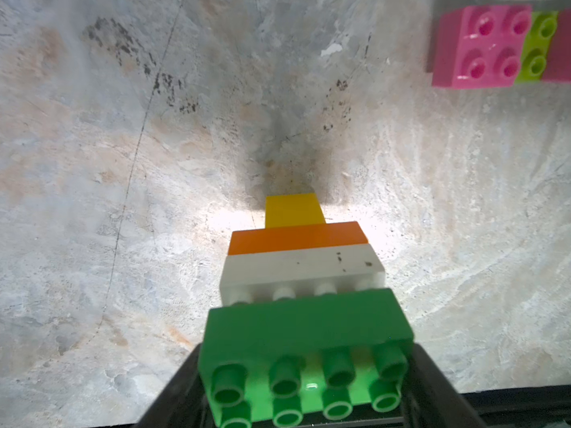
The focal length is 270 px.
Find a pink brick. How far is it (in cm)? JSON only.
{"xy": [482, 34], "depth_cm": 11.9}
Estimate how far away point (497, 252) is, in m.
0.209
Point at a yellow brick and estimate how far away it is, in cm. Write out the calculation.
Pixel: (291, 210)
Edges: (265, 212), (320, 208)
Apparent span = sqrt((320 - 265)**2 + (212 - 208)**2) = 55 px
Physical span ~ 3.1 cm
Distance = focal length * physical span / apparent span = 270 * 3.1 / 55 = 15.2 cm
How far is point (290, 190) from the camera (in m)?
0.171
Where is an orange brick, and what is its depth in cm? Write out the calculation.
Pixel: (264, 240)
Edges: (230, 243), (362, 232)
Apparent span = sqrt((362 - 230)**2 + (243 - 232)**2) = 132 px
Physical span ~ 6.2 cm
Distance = focal length * physical span / apparent span = 270 * 6.2 / 132 = 12.7 cm
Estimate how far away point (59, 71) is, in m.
0.133
